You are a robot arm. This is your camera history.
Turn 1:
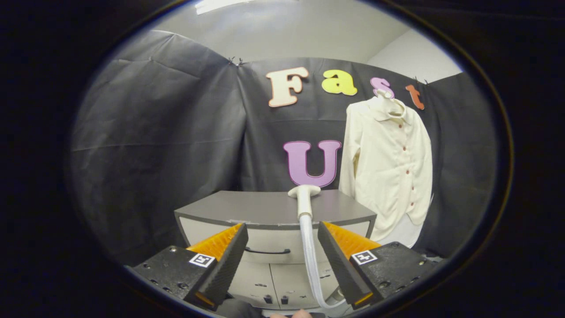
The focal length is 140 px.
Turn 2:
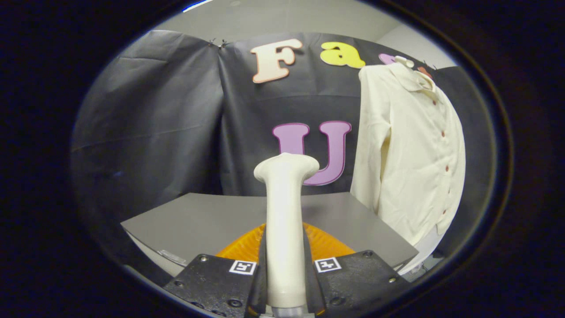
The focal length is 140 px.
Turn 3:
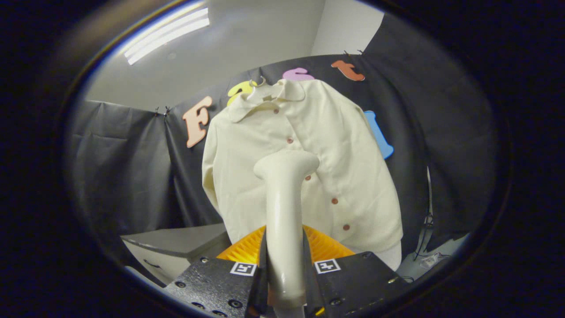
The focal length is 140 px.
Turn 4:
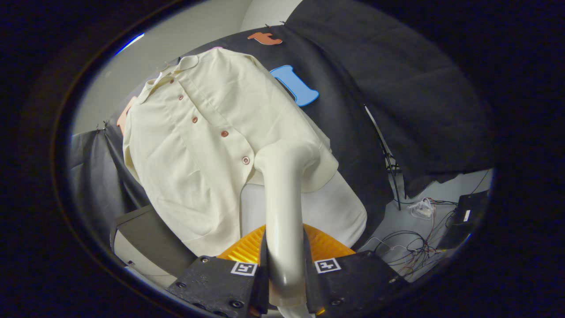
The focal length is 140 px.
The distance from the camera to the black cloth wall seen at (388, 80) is 45.1 cm.
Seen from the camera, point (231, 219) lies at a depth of 24.2 cm.
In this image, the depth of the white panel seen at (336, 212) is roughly 25.7 cm.
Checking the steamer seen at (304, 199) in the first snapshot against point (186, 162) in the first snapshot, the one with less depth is the steamer seen at (304, 199) in the first snapshot.
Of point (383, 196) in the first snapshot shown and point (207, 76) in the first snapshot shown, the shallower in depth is point (383, 196) in the first snapshot shown.
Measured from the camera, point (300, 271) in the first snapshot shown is 29.9 cm away.
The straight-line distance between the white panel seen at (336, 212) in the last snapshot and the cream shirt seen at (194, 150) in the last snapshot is 31.0 cm.
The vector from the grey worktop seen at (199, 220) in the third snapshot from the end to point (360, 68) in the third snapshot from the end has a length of 90.7 cm.
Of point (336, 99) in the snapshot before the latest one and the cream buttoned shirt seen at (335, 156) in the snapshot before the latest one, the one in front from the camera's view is the cream buttoned shirt seen at (335, 156) in the snapshot before the latest one.
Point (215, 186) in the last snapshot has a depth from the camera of 24.4 cm.
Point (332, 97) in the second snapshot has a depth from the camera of 52.3 cm.
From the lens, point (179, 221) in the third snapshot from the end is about 23.3 cm away.
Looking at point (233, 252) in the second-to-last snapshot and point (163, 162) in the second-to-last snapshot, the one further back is point (163, 162) in the second-to-last snapshot.
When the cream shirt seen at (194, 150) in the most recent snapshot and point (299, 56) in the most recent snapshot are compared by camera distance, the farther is point (299, 56) in the most recent snapshot.
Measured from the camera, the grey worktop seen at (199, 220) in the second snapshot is 24.7 cm away.
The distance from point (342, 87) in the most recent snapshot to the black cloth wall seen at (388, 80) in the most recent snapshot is 27.6 cm.
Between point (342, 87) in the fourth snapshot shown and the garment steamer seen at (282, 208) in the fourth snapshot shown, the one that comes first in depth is the garment steamer seen at (282, 208) in the fourth snapshot shown.
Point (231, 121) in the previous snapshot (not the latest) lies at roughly 36.5 cm from the camera.
